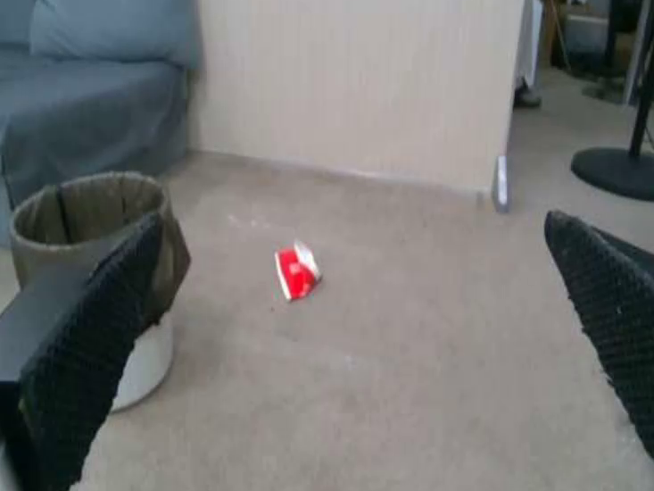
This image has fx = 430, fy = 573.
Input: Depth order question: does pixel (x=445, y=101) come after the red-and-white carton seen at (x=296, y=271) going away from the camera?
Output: yes
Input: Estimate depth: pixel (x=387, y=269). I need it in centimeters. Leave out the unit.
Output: 116.7
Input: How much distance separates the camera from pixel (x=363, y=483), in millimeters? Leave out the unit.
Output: 676
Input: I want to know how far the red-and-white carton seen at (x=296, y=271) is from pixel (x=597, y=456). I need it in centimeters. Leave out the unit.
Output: 67.3
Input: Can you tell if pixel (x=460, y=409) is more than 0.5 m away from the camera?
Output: yes
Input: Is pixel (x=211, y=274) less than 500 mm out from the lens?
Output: no
